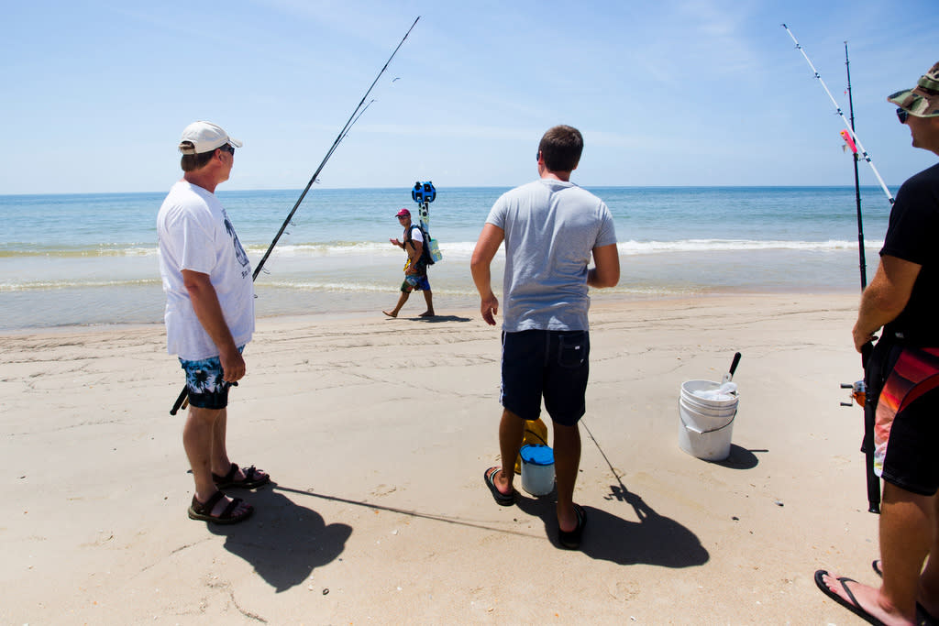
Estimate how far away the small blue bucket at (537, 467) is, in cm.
302.7
